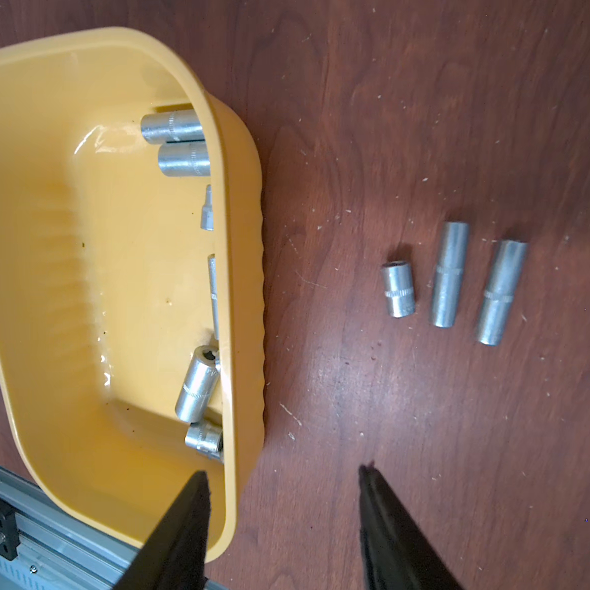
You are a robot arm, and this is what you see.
how far is the smaller socket seen at (397, 272) off the gripper centerline, left or right (cm)? right 4.9 cm
How far should I advance the hand so its fingertips are level with the smaller socket seen at (397, 272) (cm)? 8.8 cm
